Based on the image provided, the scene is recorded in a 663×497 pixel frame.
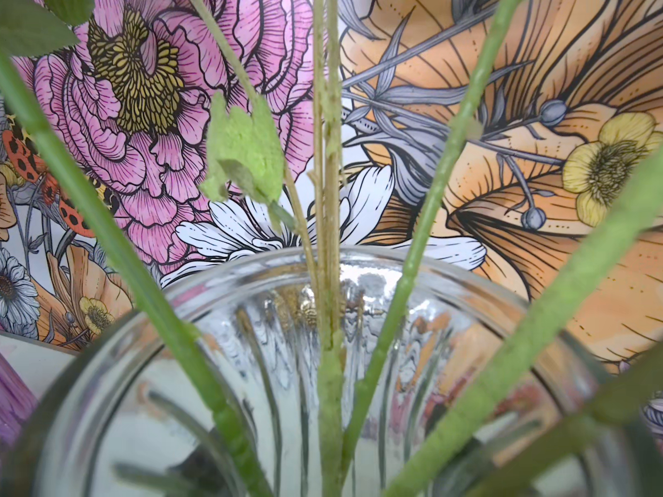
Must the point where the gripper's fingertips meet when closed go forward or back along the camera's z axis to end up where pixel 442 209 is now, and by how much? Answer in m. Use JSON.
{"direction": "forward", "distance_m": 0.123}

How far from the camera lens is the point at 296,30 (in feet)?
0.693

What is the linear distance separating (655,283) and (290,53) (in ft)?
1.000

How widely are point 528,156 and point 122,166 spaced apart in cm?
35.9

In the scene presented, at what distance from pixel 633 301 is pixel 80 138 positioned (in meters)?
0.502

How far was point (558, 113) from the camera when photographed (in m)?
0.180

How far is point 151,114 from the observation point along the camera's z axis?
0.264 m

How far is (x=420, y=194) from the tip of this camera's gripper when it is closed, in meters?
0.170

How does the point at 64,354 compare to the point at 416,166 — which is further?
the point at 64,354

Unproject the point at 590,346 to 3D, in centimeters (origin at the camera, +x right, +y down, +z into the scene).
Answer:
(20.5, 7.3, 21.1)

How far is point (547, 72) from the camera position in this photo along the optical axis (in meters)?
0.176

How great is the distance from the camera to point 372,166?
8.69 inches

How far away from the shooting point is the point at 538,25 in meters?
0.172

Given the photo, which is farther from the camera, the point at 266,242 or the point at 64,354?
the point at 64,354

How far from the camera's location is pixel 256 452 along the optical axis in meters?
0.075

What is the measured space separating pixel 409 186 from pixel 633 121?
0.137 metres

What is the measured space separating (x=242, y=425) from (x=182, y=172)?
247 millimetres

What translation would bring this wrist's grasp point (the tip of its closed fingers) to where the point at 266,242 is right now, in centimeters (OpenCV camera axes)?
(-6.3, -6.0, 17.3)

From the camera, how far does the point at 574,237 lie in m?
0.195

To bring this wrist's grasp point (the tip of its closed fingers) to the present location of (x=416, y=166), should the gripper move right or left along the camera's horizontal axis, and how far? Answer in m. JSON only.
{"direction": "right", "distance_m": 0.063}

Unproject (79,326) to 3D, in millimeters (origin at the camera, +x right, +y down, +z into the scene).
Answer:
(-343, 100, 385)

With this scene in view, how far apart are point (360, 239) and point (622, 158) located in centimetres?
17.9

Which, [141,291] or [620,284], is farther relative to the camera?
[620,284]

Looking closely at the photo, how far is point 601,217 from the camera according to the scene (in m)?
0.187

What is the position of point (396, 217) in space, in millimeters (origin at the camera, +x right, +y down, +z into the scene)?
(53, -23, 226)

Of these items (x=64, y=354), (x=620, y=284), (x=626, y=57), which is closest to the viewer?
(x=626, y=57)

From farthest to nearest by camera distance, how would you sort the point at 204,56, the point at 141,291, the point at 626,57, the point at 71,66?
the point at 71,66 → the point at 204,56 → the point at 626,57 → the point at 141,291
